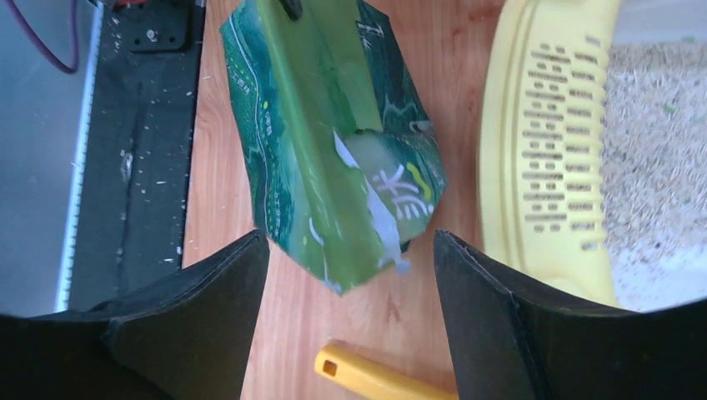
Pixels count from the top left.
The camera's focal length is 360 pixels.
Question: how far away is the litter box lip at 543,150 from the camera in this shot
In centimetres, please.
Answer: 22.1 cm

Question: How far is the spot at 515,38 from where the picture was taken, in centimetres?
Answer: 23.5 cm

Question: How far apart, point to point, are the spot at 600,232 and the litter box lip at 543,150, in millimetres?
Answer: 61 mm

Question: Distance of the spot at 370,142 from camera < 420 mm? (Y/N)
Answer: Y

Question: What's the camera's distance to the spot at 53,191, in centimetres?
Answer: 37.3 cm

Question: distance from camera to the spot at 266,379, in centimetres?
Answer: 32.0 cm

